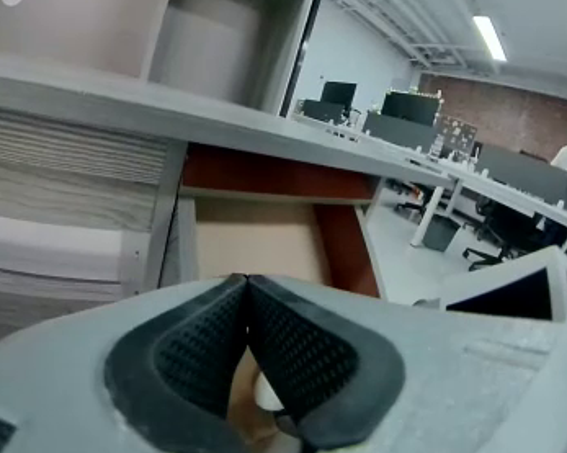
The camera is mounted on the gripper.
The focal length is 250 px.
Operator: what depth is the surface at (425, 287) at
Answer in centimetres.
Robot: 165.3
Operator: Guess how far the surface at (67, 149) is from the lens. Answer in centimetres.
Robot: 9.5
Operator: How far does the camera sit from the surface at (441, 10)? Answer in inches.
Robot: 93.8
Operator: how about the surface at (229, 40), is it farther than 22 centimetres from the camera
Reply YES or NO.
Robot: YES
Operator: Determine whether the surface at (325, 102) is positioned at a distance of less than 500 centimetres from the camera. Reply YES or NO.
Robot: YES
